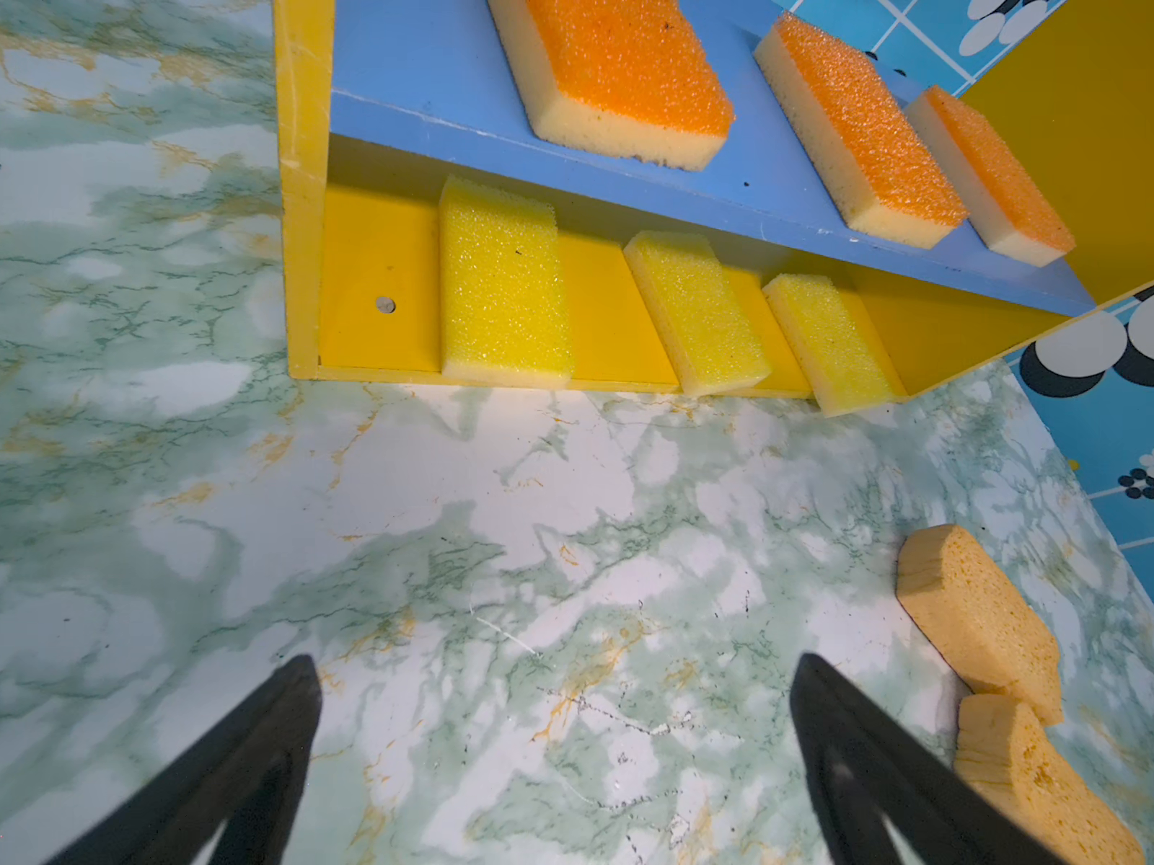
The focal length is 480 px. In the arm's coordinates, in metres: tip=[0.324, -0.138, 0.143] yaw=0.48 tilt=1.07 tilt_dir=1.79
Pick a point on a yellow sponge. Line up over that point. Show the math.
Yellow sponge: at (505, 316)
Where the gripper would land: (408, 700)
Gap right in the picture ≈ 0.020 m
Gap up in the picture ≈ 0.167 m
Picture right, in the arm's axes = (cos(yaw), sin(yaw)) = (cos(0.48), sin(0.48)) = (0.887, 0.462)
Picture up, in the arm's axes = (-sin(yaw), cos(yaw)) = (-0.462, 0.887)
Move = gap right · picture right + gap up · picture up = 0.020 · (0.887, 0.462) + 0.167 · (-0.462, 0.887) = (-0.059, 0.157) m
Goal = tip + move = (0.324, -0.138) + (-0.059, 0.157) = (0.265, 0.019) m
Distance to move = √((-0.059)² + 0.157²) = 0.168 m
Lined up before moving (within 0.02 m)? 0.168 ≥ 0.02, so no
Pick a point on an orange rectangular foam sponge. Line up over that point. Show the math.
Orange rectangular foam sponge: at (621, 91)
Where the gripper would land: (408, 700)
Gap right in the picture ≈ 0.010 m
Gap up in the picture ≈ 0.146 m
Picture right, in the arm's axes = (cos(yaw), sin(yaw)) = (cos(0.48), sin(0.48)) = (0.887, 0.462)
Picture up, in the arm's axes = (-sin(yaw), cos(yaw)) = (-0.462, 0.887)
Move = gap right · picture right + gap up · picture up = 0.010 · (0.887, 0.462) + 0.146 · (-0.462, 0.887) = (-0.059, 0.134) m
Goal = tip + move = (0.324, -0.138) + (-0.059, 0.134) = (0.265, -0.004) m
Distance to move = √((-0.059)² + 0.134²) = 0.146 m
Lined up before moving (within 0.02 m)? 0.146 ≥ 0.02, so no
